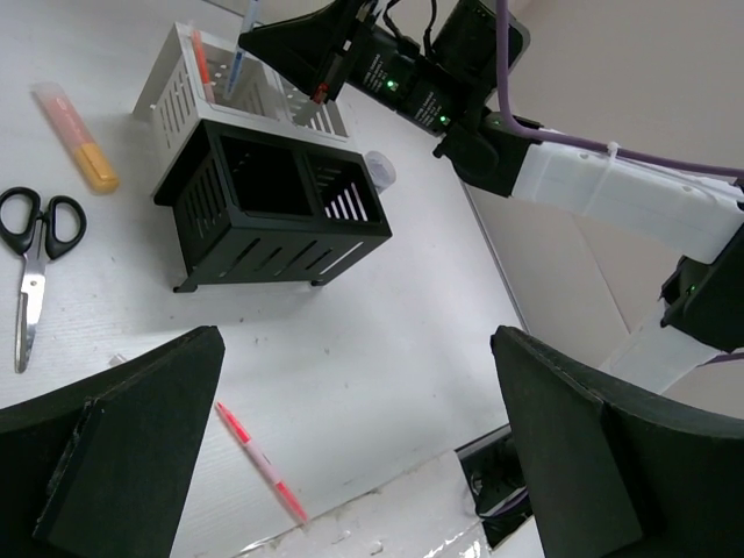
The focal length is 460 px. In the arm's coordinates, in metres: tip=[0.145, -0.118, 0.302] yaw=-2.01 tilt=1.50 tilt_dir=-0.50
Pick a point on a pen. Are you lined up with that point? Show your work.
Pen: at (262, 462)
Spot straight below the gripper: (121, 477)
Offset right in the image ≈ 0.113 m
Offset up in the image ≈ 0.027 m
Image right, in the arm's axes = (cos(yaw), sin(yaw)) = (cos(-2.01), sin(-2.01)) = (-0.425, -0.905)
Image up, in the arm's axes = (-sin(yaw), cos(yaw)) = (0.905, -0.425)
Move = offset right × image right + offset up × image up = 0.113 × (-0.425, -0.905) + 0.027 × (0.905, -0.425) = (-0.024, -0.114) m
Goal = tip + move = (0.145, -0.118) + (-0.024, -0.114) = (0.121, -0.232) m
Length of the move = √((-0.024)² + (-0.114)²) = 0.116 m
Lined up (within 0.02 m)? 0.116 ≥ 0.02, so no
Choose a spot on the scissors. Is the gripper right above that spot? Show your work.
Scissors: at (24, 243)
Spot straight below the gripper: (121, 477)
Offset right in the image ≈ -0.123 m
Offset up in the image ≈ 0.160 m
Image right, in the arm's axes = (cos(yaw), sin(yaw)) = (cos(-2.01), sin(-2.01)) = (-0.425, -0.905)
Image up, in the arm's axes = (-sin(yaw), cos(yaw)) = (0.905, -0.425)
Move = offset right × image right + offset up × image up = -0.123 × (-0.425, -0.905) + 0.160 × (0.905, -0.425) = (0.197, 0.043) m
Goal = tip + move = (0.145, -0.118) + (0.197, 0.043) = (0.342, -0.075) m
Length of the move = √(0.197² + 0.043²) = 0.202 m
Lined up (within 0.02 m)? 0.202 ≥ 0.02, so no
